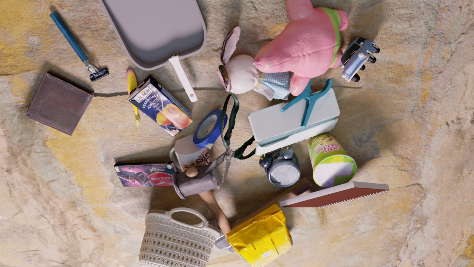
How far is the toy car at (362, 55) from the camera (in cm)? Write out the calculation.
Edge pixels: (373, 41), (342, 77)
Physical size across the view ≈ 8.9 cm
Size in the image = sqrt((373 - 342)^2 + (77 - 41)^2) = 48 px
Focal length ≈ 340 px
Distance from the camera = focal length * physical size / size in the image = 340 * 8.9 / 48 = 63.0 cm
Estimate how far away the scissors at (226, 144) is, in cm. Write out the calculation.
Edge pixels: (230, 93), (209, 171)
Physical size across the view ≈ 17.1 cm
Size in the image = sqrt((230 - 209)^2 + (171 - 93)^2) = 81 px
Distance from the camera = focal length * physical size / size in the image = 340 * 17.1 / 81 = 71.8 cm
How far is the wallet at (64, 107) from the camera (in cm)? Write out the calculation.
Edge pixels: (35, 93), (82, 116)
Physical size across the view ≈ 10.9 cm
Size in the image = sqrt((82 - 35)^2 + (116 - 93)^2) = 52 px
Distance from the camera = focal length * physical size / size in the image = 340 * 10.9 / 52 = 71.3 cm
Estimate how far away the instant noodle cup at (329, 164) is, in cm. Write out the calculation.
Edge pixels: (328, 133), (328, 187)
Physical size across the view ≈ 12.8 cm
Size in the image = 187 - 133 = 54 px
Distance from the camera = focal length * physical size / size in the image = 340 * 12.8 / 54 = 80.6 cm
